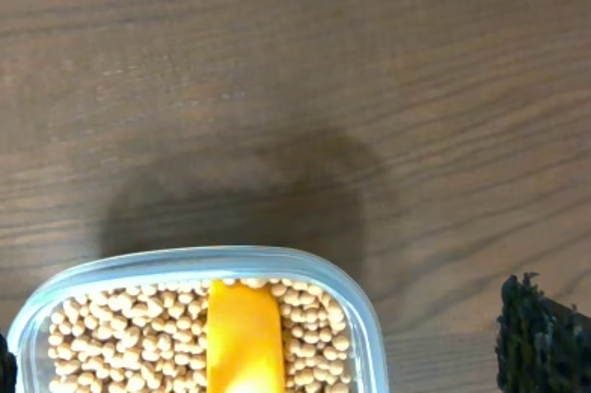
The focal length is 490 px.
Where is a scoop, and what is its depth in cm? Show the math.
Location: (246, 357)
Endpoints: (207, 362), (282, 365)
Size in pixels = sqrt((282 - 207)**2 + (365 - 362)**2) = 75 px
Actual size ~ 3.2 cm
Distance from the camera = focal length * actual size / size in pixels = 490 * 3.2 / 75 = 20.9 cm
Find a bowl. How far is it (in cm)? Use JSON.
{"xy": [222, 262], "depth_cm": 20.7}
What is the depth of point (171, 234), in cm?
27.8
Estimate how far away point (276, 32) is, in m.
0.266
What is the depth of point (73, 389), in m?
0.219
